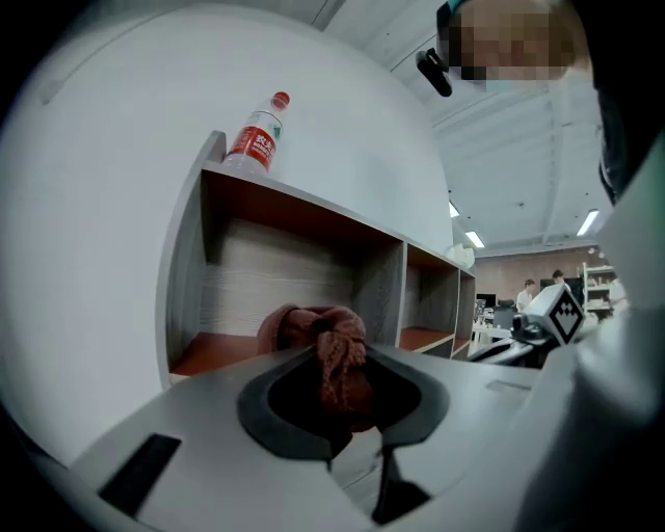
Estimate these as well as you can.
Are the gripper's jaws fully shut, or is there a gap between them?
Open, with a gap
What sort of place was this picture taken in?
An indoor office or workshop
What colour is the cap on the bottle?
The bottle's cap is red.
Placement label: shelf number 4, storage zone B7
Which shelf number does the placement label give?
Shelf number 4
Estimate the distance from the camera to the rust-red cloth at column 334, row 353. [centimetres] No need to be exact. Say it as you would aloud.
nine centimetres
